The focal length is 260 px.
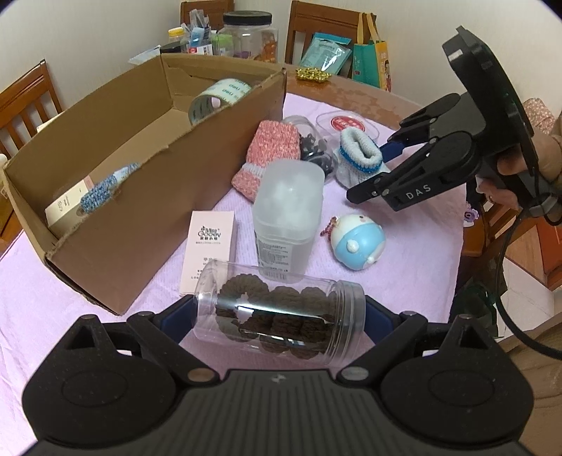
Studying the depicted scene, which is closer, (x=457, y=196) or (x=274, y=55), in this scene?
(x=457, y=196)

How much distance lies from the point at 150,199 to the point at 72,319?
0.16 meters

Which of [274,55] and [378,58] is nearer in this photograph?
[274,55]

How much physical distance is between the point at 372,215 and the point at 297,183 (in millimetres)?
126

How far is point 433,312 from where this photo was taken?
0.21 metres

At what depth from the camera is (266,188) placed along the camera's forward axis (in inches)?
7.03

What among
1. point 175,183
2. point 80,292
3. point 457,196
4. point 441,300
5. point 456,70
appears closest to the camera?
point 456,70

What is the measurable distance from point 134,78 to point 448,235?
0.47 meters

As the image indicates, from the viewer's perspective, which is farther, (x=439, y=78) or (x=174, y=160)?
(x=439, y=78)

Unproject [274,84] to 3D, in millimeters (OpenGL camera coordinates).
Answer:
(-4, 162, -245)

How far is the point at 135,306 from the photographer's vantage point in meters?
0.20

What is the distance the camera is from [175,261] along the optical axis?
0.764 feet

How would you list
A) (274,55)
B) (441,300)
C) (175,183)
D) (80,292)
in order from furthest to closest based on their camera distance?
(274,55), (441,300), (175,183), (80,292)

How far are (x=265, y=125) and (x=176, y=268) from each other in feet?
0.53

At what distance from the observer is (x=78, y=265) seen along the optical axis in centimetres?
13.5

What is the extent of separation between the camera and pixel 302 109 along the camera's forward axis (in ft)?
1.29

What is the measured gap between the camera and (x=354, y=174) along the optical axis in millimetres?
256

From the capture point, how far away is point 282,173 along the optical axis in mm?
187

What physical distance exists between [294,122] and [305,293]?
224 mm

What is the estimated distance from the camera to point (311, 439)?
1.55 inches

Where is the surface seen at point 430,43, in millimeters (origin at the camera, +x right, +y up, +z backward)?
(608, 773, -701)

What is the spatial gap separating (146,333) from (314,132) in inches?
10.96

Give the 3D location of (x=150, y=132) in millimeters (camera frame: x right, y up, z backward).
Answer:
(-200, 161, -351)
